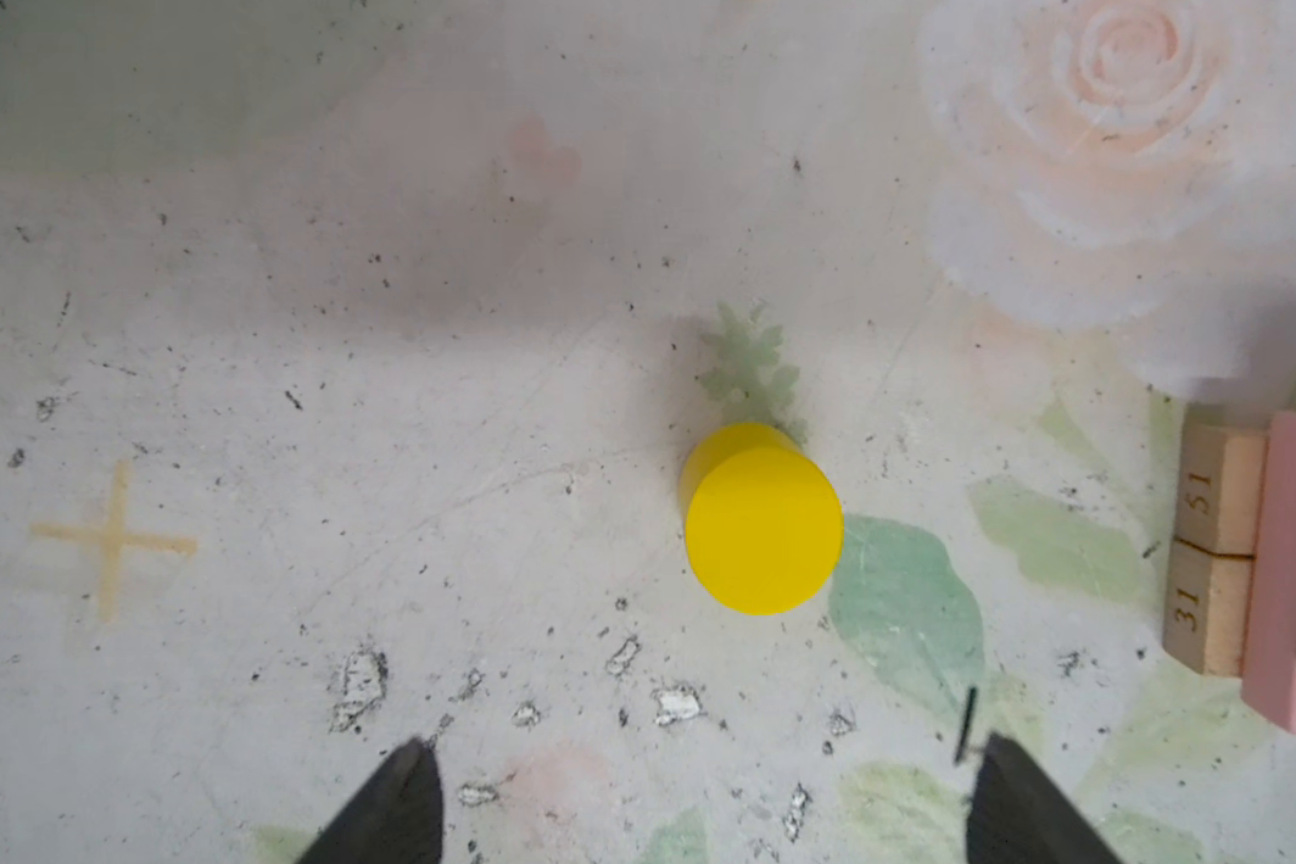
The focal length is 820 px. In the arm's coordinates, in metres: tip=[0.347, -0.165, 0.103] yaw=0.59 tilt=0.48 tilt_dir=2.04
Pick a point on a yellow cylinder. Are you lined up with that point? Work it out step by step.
Yellow cylinder: pixel (759, 499)
Going straight down, the gripper lands at: (676, 575)
Offset right in the image ~ 0.014 m
Offset up in the image ~ 0.022 m
Image right, in the arm's axes = (cos(yaw), sin(yaw)) = (cos(0.59), sin(0.59)) = (0.831, 0.556)
Image up, in the arm's axes = (-sin(yaw), cos(yaw)) = (-0.556, 0.831)
Move = offset right * image right + offset up * image up = 0.014 * (0.831, 0.556) + 0.022 * (-0.556, 0.831) = (-0.001, 0.026) m
New position = tip + move = (0.347, -0.165) + (-0.001, 0.026) = (0.346, -0.139) m
Distance to move = sqrt((-0.001)**2 + 0.026**2) = 0.026 m
Lined up (within 0.02 m)? 0.026 >= 0.02, so no
